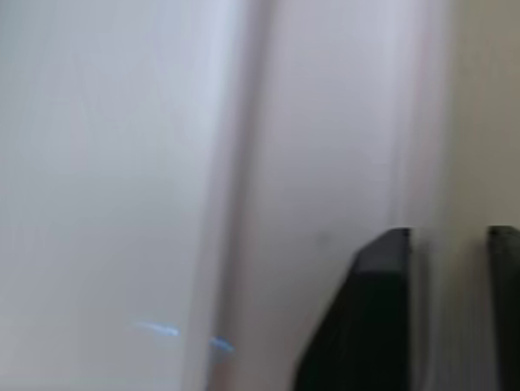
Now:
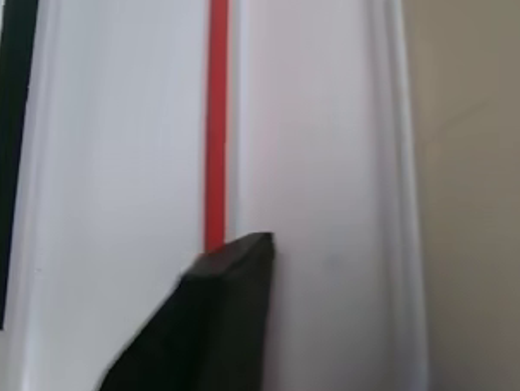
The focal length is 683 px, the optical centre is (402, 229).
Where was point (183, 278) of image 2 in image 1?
on the gripper
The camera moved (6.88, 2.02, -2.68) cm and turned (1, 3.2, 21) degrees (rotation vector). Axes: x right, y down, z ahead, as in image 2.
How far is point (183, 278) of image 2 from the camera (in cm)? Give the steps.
In image 1: it moves with the camera, so can't triangulate
Depth by eye ≈ 10.2 cm
